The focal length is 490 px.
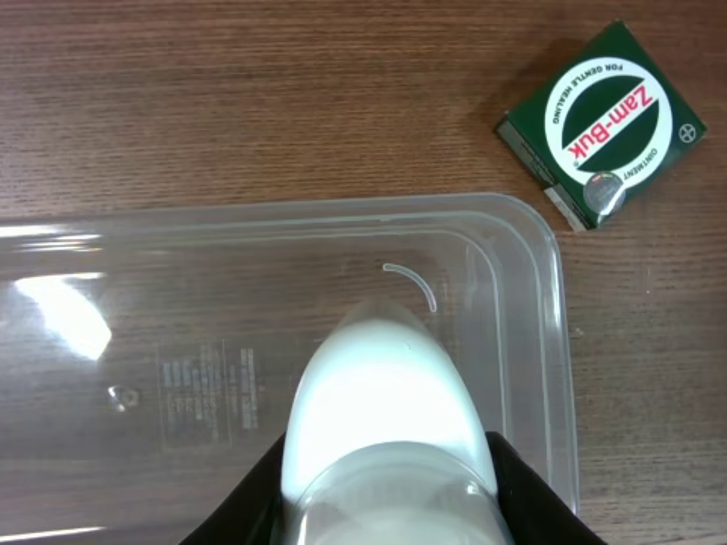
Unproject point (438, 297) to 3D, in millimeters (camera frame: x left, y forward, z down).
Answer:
(-35, 222, 11)

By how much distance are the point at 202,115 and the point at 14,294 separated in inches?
4.34

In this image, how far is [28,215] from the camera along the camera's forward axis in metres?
0.22

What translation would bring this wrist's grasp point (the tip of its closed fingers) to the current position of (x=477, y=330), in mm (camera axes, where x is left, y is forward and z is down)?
(-44, 124, -8)

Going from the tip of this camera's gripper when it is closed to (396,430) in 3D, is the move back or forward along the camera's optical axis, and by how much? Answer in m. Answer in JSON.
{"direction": "back", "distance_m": 0.018}

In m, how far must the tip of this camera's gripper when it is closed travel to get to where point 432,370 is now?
0.02

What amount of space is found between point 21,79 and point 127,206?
0.228 ft

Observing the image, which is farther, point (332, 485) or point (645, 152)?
point (645, 152)

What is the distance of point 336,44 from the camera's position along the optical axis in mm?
222

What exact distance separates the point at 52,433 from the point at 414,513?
0.21 m

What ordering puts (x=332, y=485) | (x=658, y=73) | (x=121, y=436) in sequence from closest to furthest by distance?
1. (x=332, y=485)
2. (x=658, y=73)
3. (x=121, y=436)

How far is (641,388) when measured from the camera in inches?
8.78

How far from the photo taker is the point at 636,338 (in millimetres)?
223

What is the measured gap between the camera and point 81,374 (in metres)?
0.22

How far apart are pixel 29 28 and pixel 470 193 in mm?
203

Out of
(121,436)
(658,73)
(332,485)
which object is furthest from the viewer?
(121,436)

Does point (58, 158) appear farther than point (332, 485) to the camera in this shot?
Yes

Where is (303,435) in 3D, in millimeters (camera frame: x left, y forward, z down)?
(9, 80, 26)

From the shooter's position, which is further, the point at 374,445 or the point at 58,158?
the point at 58,158

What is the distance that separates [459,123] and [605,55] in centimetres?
6.6

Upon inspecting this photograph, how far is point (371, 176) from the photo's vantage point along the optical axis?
0.22 m

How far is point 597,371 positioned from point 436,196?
0.11m

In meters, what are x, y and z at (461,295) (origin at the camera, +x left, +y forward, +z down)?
(-0.045, 0.221, 0.011)

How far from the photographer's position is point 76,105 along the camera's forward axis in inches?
8.72

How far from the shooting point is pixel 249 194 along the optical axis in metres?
0.22

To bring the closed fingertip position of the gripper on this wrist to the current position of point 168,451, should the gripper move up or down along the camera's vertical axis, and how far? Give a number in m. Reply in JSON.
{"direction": "down", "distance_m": 0.044}

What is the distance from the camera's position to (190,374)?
0.22 meters
